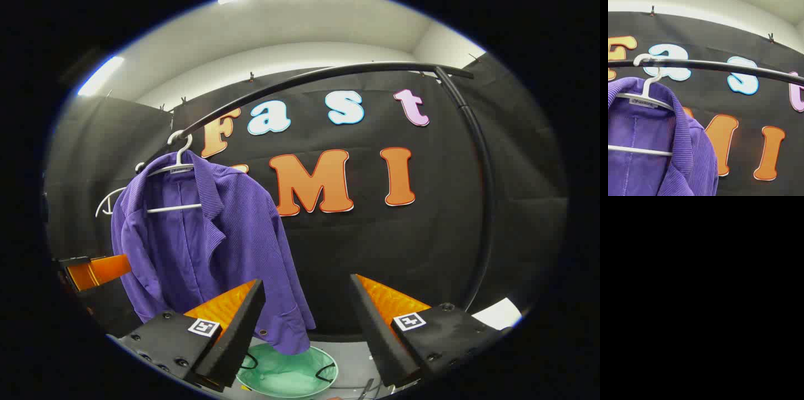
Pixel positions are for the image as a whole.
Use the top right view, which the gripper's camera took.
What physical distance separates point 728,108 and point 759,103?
0.666 feet

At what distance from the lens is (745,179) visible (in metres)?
0.82

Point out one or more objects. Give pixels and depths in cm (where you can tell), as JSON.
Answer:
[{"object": "black rail", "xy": [760, 74]}, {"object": "purple ribbed jacket", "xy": [620, 183], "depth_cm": 25.3}]

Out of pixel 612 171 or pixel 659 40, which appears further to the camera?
pixel 659 40

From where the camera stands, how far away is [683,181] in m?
0.26

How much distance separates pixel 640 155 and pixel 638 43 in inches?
30.98

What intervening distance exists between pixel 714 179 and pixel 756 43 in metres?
1.02

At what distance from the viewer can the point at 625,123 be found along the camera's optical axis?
283mm

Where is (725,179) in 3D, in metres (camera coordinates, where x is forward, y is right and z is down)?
(0.788, 0.115, 0.399)

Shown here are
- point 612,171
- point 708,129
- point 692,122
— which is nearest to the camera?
point 612,171

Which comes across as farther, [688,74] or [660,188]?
[688,74]

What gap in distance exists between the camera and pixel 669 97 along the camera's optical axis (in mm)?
305

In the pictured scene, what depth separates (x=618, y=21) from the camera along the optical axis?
3.092ft

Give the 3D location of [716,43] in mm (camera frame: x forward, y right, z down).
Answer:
(1013, 88, -340)

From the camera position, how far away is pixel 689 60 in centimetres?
32.0

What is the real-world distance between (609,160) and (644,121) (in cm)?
9.6

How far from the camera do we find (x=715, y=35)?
1.03 metres

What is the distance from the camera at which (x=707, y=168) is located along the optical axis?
331 millimetres
